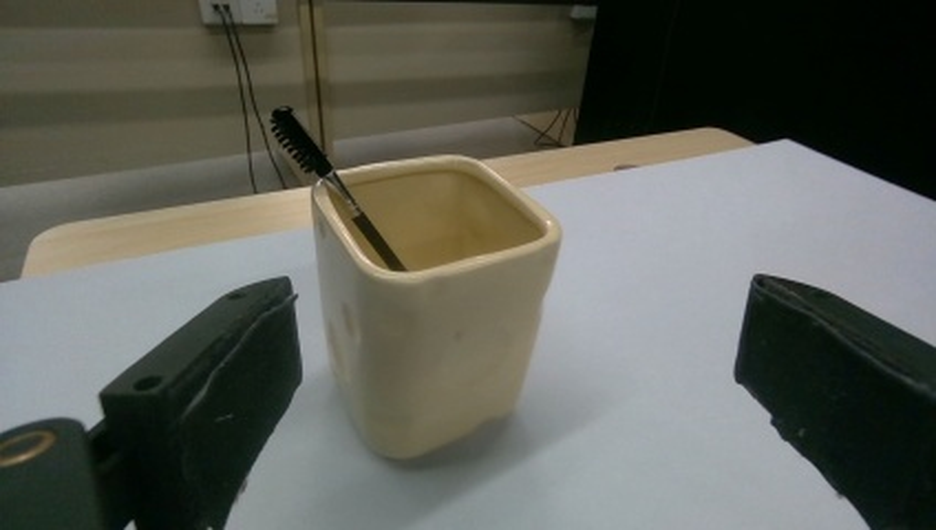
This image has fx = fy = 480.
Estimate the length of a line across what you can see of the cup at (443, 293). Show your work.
Physical size ≈ 12.9 cm
Endpoints: (429, 157), (458, 438)
Size in pixels = √((458 − 429)² + (438 − 157)²) = 282 px
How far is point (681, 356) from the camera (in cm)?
28.9
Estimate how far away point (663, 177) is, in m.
0.490
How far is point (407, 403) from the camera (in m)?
0.186
